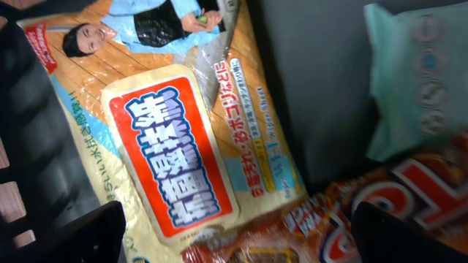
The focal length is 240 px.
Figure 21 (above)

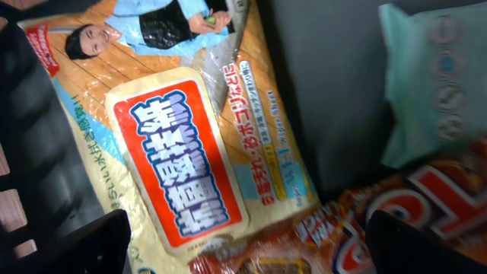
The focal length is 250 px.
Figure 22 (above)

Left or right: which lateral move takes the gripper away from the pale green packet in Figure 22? left
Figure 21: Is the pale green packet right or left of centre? right
